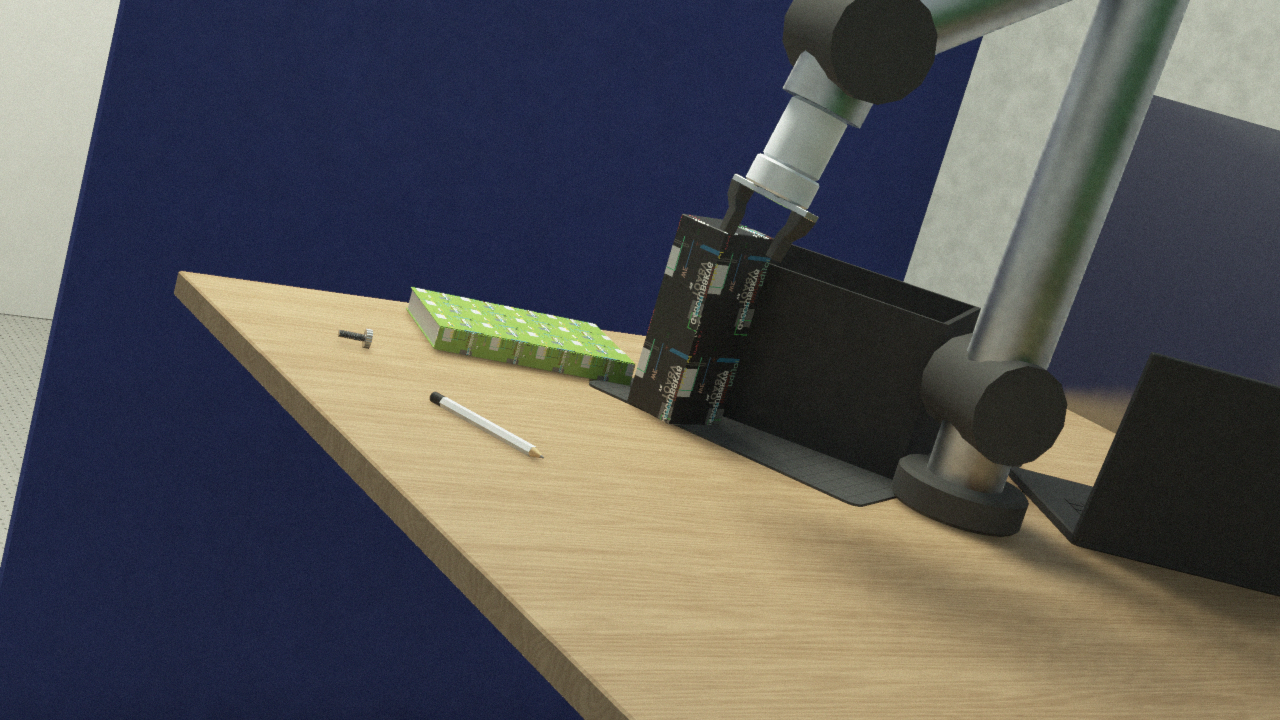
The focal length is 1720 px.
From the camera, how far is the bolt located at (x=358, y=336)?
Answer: Around 1.68 metres
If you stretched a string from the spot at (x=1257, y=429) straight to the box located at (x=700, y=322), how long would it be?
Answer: Around 0.56 metres
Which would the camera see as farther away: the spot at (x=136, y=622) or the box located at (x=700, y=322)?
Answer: The spot at (x=136, y=622)
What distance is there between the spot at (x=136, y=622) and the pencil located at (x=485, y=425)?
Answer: Around 0.96 metres
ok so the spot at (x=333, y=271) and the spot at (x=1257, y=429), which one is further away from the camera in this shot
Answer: The spot at (x=333, y=271)
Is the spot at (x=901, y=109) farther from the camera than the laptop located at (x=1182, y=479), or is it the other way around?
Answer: The spot at (x=901, y=109)
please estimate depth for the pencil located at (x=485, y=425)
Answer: Around 1.52 metres
